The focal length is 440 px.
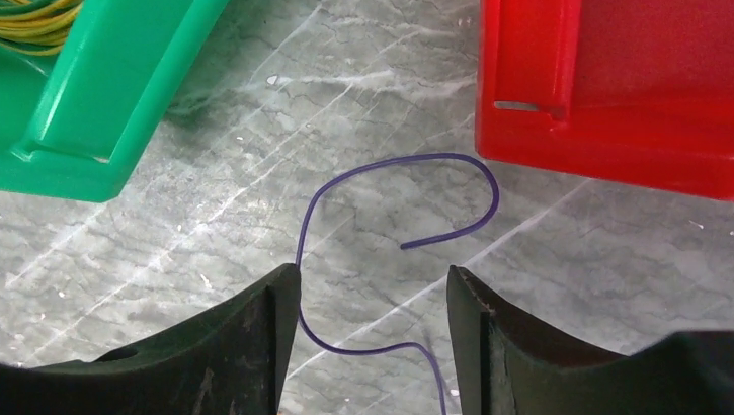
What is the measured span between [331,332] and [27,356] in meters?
0.139

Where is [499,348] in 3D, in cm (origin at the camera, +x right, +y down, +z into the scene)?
(2.3, 2.5, 7.5)

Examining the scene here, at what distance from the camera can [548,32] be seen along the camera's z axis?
0.106 m

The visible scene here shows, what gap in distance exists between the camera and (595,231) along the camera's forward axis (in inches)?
6.43

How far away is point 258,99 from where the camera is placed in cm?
15.9

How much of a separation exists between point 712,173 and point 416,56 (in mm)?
96

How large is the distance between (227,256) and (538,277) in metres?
0.125

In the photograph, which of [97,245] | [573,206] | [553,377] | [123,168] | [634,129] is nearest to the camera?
[553,377]

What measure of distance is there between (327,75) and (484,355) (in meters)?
0.109

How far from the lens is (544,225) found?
0.164m

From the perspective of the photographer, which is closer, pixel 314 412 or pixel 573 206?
pixel 573 206

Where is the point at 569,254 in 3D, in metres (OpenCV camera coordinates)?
(0.079, 0.018, 0.167)

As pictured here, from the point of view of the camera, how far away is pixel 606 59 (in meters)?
0.145

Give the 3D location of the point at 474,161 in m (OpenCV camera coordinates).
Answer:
(0.039, -0.017, 0.160)

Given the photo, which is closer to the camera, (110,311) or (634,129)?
(634,129)

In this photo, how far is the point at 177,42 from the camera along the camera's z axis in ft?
0.405

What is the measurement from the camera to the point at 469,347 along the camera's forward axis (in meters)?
0.101

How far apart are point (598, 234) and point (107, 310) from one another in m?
0.205

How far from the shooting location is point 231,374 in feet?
0.275

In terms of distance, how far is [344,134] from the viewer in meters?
0.160

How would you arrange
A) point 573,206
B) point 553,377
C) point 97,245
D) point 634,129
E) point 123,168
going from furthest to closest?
point 97,245 > point 573,206 > point 123,168 > point 634,129 > point 553,377

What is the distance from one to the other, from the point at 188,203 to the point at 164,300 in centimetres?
4.6

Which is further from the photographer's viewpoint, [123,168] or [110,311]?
[110,311]
